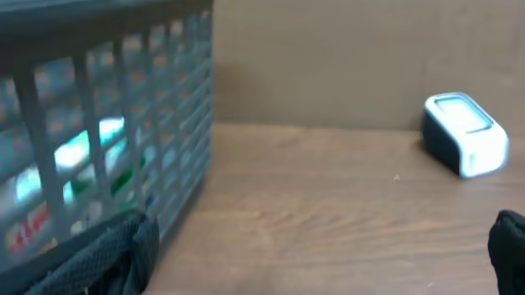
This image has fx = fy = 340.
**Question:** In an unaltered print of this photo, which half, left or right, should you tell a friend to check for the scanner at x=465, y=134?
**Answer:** right

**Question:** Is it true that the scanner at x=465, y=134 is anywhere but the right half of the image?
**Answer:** no

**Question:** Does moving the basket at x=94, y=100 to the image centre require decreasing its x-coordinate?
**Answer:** no

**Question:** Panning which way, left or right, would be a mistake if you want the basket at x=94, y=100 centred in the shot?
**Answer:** right

